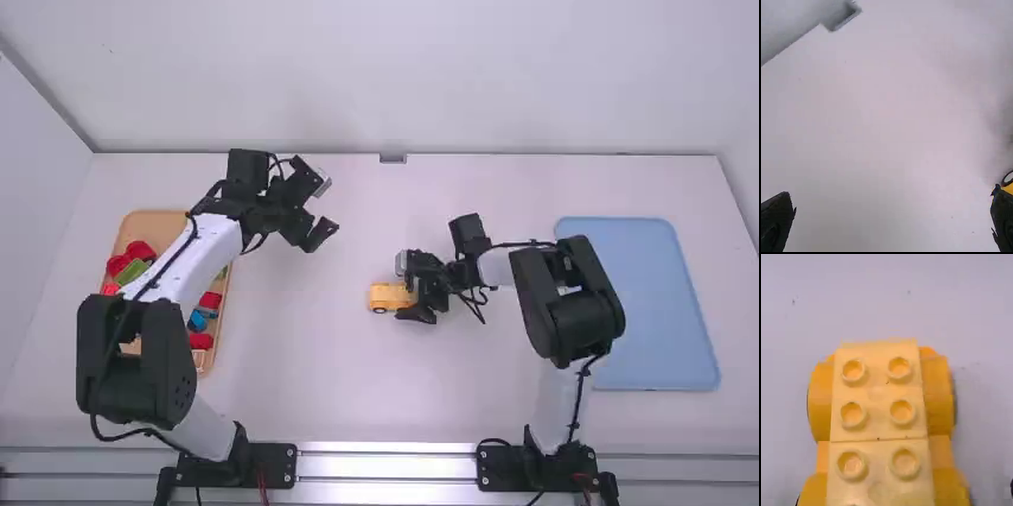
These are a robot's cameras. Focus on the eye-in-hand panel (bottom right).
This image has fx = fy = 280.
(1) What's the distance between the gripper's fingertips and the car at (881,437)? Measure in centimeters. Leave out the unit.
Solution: 1.5
